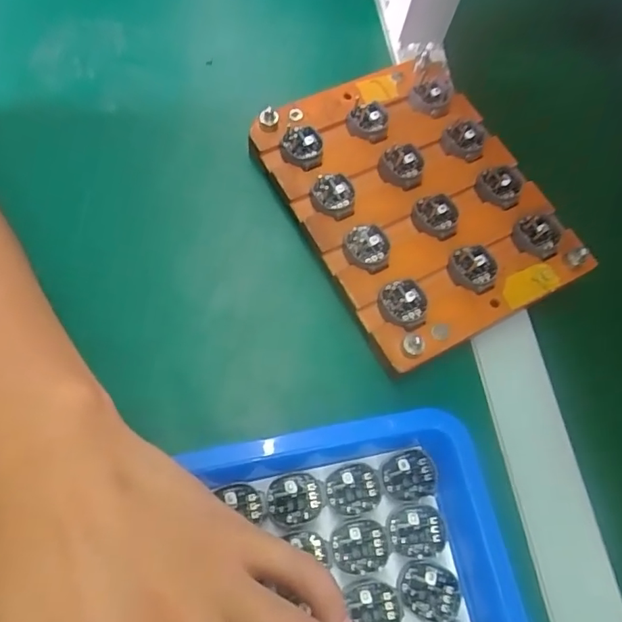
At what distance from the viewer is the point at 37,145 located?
13.33 inches

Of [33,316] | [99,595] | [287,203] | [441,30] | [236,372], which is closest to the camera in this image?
[99,595]

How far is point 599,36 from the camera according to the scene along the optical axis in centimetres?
44.8

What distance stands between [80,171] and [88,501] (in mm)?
223

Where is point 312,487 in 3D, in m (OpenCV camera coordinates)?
(0.000, 0.087, 0.260)

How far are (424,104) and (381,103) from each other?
0.030 metres

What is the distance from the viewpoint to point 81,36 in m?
0.369

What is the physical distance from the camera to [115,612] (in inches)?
6.71

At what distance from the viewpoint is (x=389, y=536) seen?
0.838 feet

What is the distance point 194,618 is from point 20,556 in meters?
0.064

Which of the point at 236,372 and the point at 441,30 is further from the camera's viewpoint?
the point at 441,30

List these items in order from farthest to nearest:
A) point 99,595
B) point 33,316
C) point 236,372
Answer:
point 236,372 > point 33,316 > point 99,595

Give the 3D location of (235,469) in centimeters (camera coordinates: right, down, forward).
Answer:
(-3.6, 7.5, 25.0)

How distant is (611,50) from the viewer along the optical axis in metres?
0.456

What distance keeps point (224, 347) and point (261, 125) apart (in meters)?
0.145

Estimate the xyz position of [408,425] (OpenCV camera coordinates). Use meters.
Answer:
(0.048, 0.057, 0.262)

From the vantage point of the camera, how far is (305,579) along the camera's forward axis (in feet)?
0.667

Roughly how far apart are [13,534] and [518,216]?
0.310 meters

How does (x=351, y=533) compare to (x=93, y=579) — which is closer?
(x=93, y=579)

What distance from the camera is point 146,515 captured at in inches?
7.86

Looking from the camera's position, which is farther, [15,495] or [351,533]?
[351,533]

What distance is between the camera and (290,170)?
33.0cm

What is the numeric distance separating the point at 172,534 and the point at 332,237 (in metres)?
0.183
